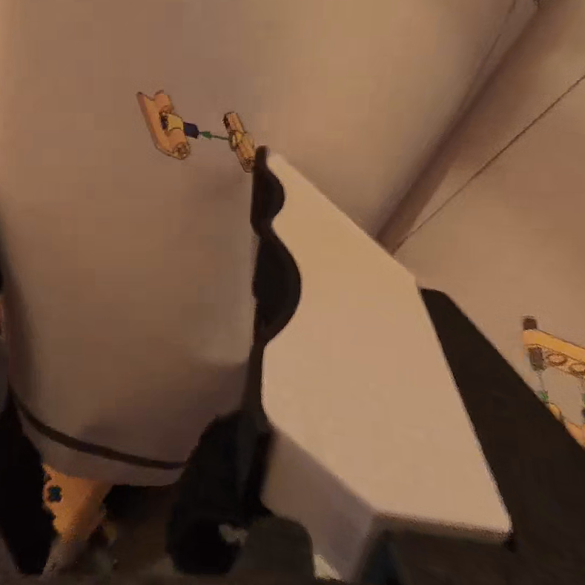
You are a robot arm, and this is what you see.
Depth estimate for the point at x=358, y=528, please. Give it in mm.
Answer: It's roughly 70 mm from the lens.
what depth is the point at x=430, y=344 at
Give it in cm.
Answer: Close to 9.1 cm.
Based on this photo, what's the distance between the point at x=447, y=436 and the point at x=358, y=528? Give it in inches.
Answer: approx 0.6 in
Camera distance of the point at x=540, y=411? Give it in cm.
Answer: Its depth is about 8.5 cm.
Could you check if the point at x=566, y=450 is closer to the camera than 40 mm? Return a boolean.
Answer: false
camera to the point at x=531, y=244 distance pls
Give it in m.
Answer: That's 0.189 m.
